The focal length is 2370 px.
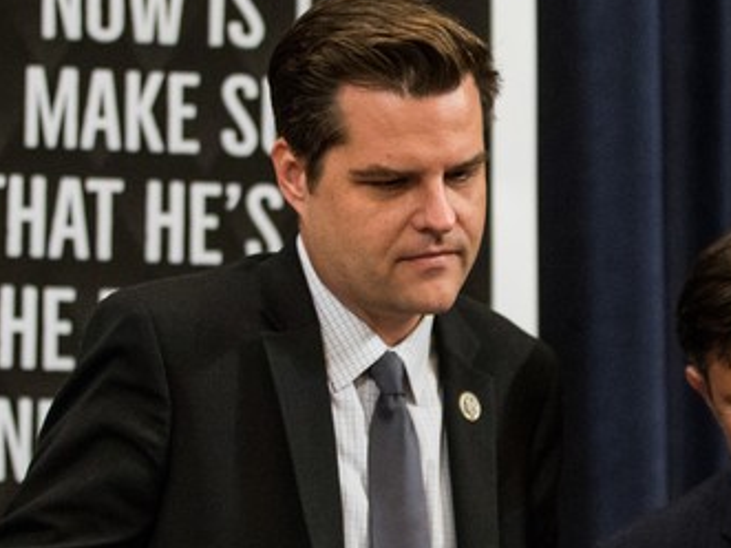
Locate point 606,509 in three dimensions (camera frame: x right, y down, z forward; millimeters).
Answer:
(383, 375, 3759)

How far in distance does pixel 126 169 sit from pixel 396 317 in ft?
2.79

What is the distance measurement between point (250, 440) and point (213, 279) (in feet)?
0.69

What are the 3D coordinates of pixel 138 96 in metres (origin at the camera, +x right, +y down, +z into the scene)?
(-0.34, -0.27, 3.60)

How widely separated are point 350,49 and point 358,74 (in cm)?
3

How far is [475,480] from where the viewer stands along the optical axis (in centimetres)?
290

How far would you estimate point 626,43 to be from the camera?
3872 millimetres

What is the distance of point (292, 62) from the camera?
2.81 m

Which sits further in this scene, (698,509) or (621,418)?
(621,418)

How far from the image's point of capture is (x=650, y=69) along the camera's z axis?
3.85 meters

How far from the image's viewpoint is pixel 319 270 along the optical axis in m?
2.88

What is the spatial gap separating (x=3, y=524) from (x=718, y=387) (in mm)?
896

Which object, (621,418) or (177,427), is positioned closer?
(177,427)

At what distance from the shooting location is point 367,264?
277 centimetres

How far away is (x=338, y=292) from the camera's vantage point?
2.86 metres

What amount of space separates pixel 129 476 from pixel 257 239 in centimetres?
86

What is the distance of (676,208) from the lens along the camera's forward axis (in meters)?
3.91

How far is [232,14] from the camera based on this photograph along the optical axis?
11.9ft

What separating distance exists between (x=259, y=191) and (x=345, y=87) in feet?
2.79

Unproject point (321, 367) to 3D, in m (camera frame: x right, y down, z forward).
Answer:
(-0.05, 0.11, 2.87)

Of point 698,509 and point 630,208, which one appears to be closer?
point 698,509
